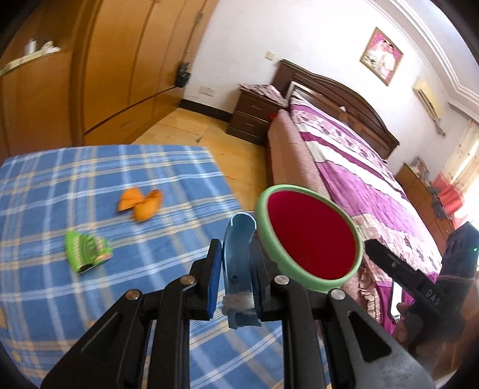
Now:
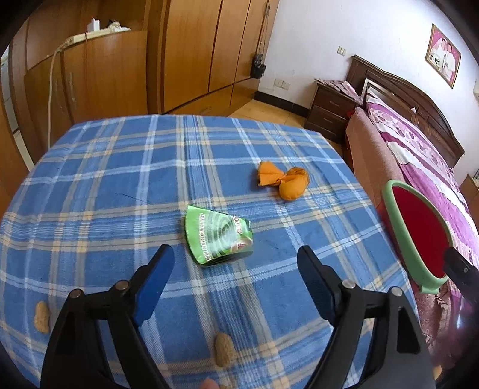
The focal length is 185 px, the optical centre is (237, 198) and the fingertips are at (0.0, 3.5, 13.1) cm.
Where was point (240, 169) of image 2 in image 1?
[112, 196]
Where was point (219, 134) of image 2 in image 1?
[105, 164]
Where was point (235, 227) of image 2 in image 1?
[98, 245]
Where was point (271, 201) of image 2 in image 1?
[131, 222]
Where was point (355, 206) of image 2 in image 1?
[217, 218]
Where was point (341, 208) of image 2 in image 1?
[199, 222]
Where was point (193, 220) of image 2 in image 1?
[72, 242]
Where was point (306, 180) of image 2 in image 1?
[158, 202]
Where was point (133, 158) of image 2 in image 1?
[43, 193]
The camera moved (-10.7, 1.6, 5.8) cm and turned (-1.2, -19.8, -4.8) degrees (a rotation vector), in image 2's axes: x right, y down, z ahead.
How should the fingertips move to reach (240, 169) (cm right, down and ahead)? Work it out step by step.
Match in image 1: (112, 196)
Lens distortion: too large to triangulate
Depth ≈ 23.8 cm
Right of the camera = (x − centre x) × depth ÷ focal length = (240 − 237) × 23.8 ÷ 185 = 0.4 cm
Down from the camera = (y − centre y) × depth ÷ focal length = (169 − 198) × 23.8 ÷ 185 = -3.7 cm
From the fingertips = (right, down, depth) − fingertips = (0.4, -3.7, 23.8) − (0.0, 3.5, 13.1) = (0.4, -7.2, 10.7) cm
Between the fingers? no
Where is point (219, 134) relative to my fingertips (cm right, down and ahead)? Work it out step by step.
Match in image 1: (105, 164)
Lens distortion: too large to triangulate
Depth ≈ 28.8 cm
Right of the camera ≈ -2.8 cm
Down from the camera ≈ -10.3 cm
From the fingertips = (right, down, depth) − fingertips = (-2.8, -10.3, 28.8) − (0.0, 3.5, 13.1) = (-2.8, -13.8, 15.7) cm
Between the fingers? no
